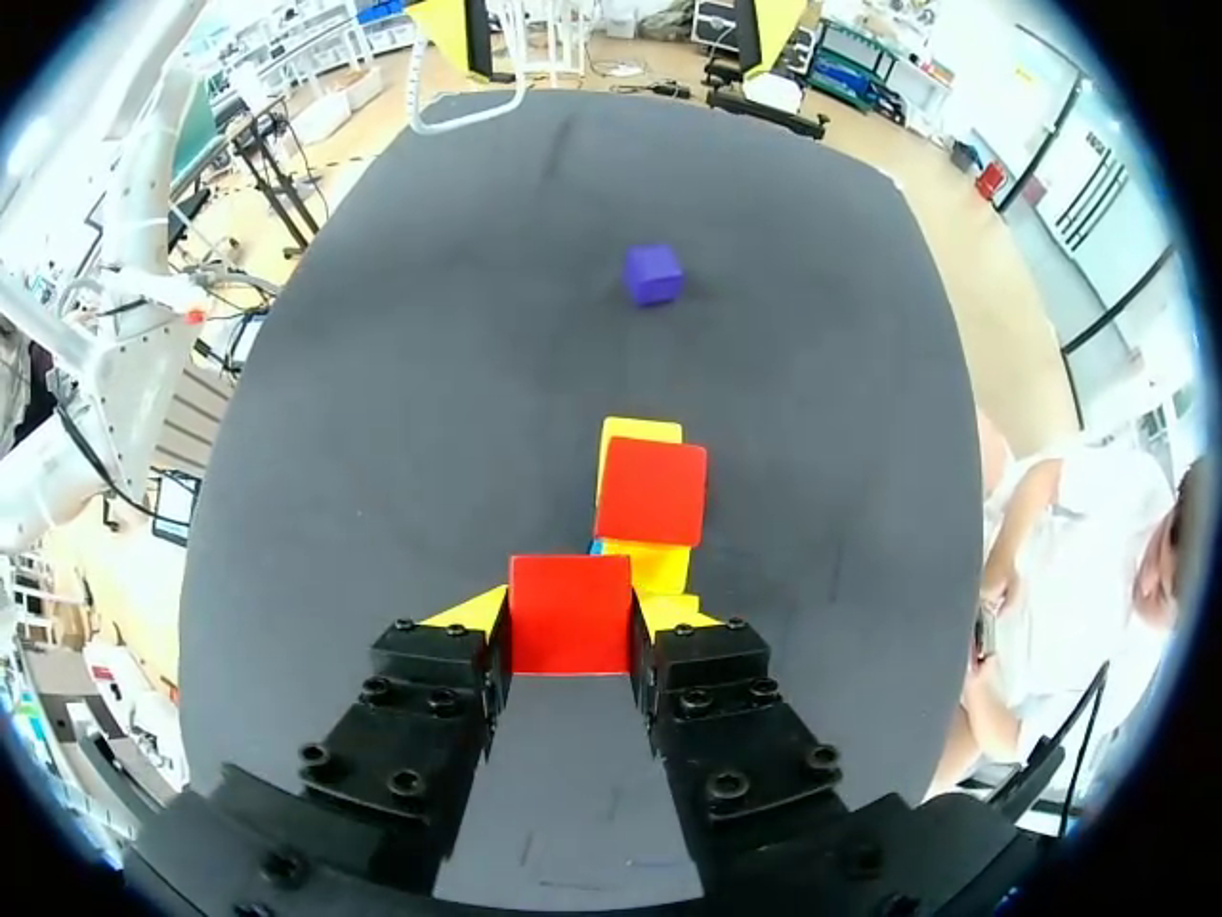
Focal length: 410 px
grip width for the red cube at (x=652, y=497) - 0.029 metres.
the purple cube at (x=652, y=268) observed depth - 0.246 metres.
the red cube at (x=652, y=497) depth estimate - 0.112 metres.
